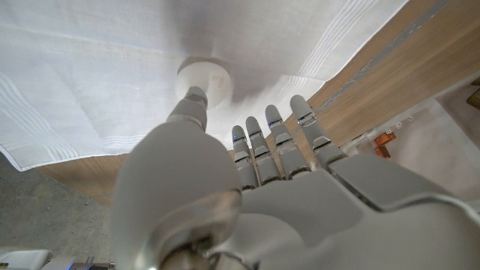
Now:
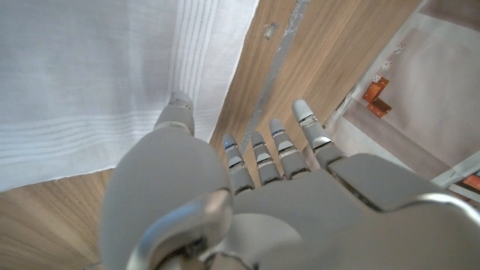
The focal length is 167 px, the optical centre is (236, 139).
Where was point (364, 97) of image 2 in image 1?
[375, 140]
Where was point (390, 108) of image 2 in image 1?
[389, 156]
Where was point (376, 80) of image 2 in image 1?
[387, 132]
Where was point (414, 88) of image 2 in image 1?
[410, 150]
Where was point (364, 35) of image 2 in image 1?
[380, 108]
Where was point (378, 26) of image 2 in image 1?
[393, 103]
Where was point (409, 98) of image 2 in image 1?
[404, 155]
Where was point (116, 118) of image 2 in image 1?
[221, 133]
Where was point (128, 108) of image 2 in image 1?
[227, 131]
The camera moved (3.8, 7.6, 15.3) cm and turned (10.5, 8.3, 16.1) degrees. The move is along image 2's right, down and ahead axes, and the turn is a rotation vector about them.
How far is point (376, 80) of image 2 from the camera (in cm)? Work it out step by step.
Match in image 1: (387, 132)
Lens distortion: small, but non-square pixels can throw off triangulation
Depth by eye ≈ 33.3 cm
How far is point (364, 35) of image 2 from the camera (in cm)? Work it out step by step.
Match in image 1: (380, 108)
Lens distortion: small, but non-square pixels can throw off triangulation
Depth by eye ≈ 25.0 cm
